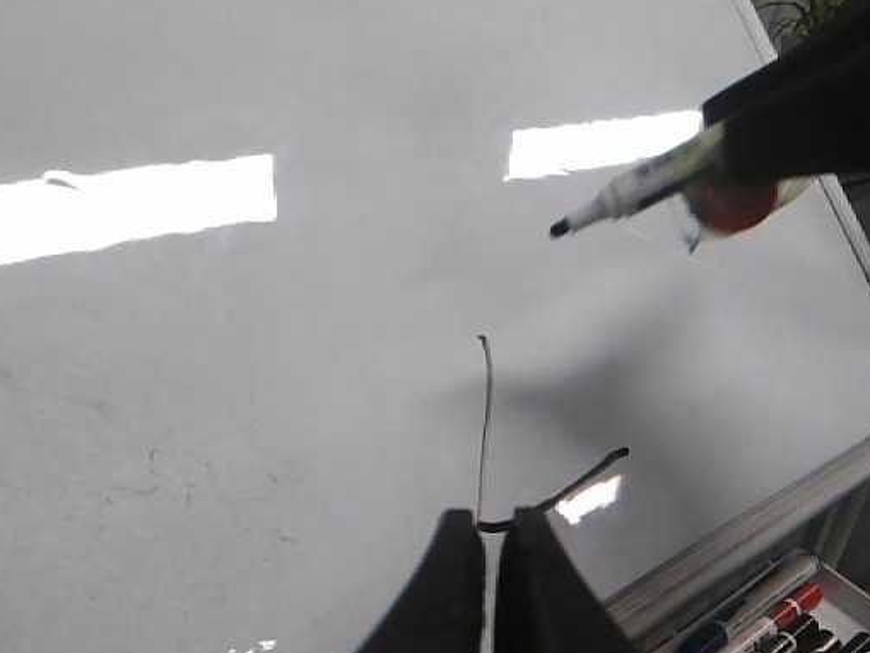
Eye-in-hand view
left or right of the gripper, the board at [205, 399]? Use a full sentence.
From the hand's current position, the board at [205, 399] is to the left.

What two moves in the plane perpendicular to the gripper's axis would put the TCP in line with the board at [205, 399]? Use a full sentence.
To center the board at [205, 399] on the tool axis, the gripper moves 8.8 cm to the left and 4.0 cm down.

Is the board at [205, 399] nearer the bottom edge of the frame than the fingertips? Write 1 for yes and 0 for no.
0.

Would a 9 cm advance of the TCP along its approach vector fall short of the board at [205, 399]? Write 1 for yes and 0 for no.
1

